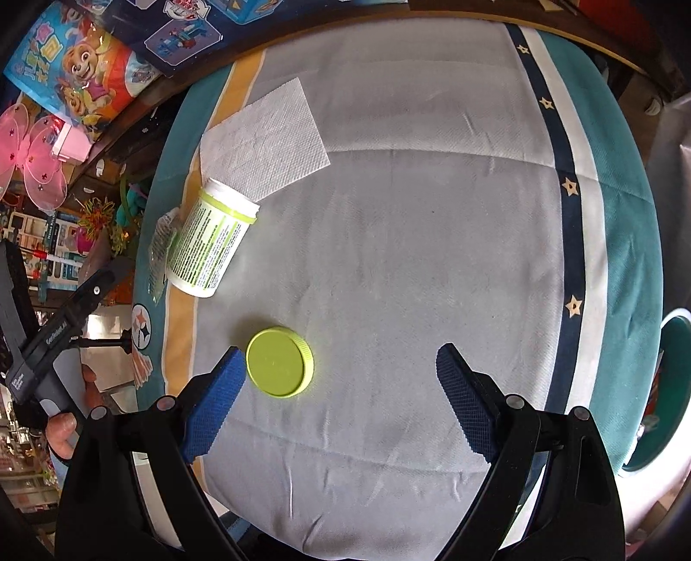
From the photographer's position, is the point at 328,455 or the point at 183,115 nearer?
the point at 328,455

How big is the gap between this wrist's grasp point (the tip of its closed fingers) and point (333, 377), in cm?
6.7

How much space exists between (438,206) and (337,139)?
0.10m

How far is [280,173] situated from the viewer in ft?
0.71

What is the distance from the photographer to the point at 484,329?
15.7 cm

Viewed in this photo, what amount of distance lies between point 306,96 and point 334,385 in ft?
0.87

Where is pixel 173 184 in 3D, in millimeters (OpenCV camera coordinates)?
(-209, -116, 267)

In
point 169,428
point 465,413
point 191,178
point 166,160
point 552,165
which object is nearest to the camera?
point 169,428

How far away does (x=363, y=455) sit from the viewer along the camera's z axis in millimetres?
171

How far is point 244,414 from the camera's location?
0.21 meters

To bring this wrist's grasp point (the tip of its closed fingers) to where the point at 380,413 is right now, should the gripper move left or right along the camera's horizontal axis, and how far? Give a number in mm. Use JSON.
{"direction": "right", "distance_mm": 27}

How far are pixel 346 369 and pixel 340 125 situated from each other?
199 mm

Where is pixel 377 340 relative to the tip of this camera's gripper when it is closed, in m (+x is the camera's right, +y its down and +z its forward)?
(0.024, 0.006, 0.049)

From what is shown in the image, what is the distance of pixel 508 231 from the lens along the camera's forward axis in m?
0.16

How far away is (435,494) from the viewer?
14.9cm

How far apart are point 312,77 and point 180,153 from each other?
0.19 meters

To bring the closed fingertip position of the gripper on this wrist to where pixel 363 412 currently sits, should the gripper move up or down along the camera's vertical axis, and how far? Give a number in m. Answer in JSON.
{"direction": "down", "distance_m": 0.062}

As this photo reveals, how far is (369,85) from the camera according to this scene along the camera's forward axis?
200mm

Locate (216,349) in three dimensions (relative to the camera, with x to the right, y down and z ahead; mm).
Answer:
(-116, 66, 220)

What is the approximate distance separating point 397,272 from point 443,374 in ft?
0.29

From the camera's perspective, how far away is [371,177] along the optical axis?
0.19 meters

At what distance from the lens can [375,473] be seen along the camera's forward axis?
16.6cm

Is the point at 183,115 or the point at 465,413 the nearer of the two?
the point at 465,413

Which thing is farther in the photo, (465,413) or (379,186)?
(379,186)

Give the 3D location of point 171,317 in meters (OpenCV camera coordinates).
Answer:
(-0.186, 0.043, 0.245)

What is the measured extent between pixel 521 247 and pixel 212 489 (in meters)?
0.40

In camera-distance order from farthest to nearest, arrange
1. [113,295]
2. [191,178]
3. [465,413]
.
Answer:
[113,295]
[191,178]
[465,413]
